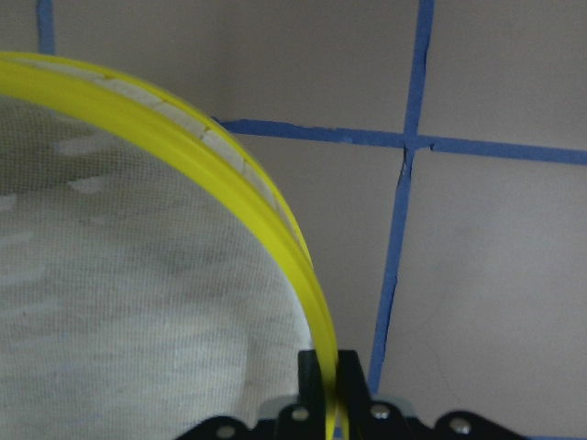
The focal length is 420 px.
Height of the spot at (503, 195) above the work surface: 0.0 centimeters
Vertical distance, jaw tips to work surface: 15.1 centimeters
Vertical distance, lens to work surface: 28.9 centimeters
